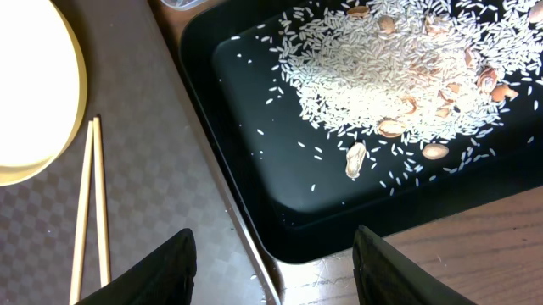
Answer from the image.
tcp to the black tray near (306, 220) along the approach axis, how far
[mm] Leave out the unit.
115

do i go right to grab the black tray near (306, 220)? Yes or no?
Yes.

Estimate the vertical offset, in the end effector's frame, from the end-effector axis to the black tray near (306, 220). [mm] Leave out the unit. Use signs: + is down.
78

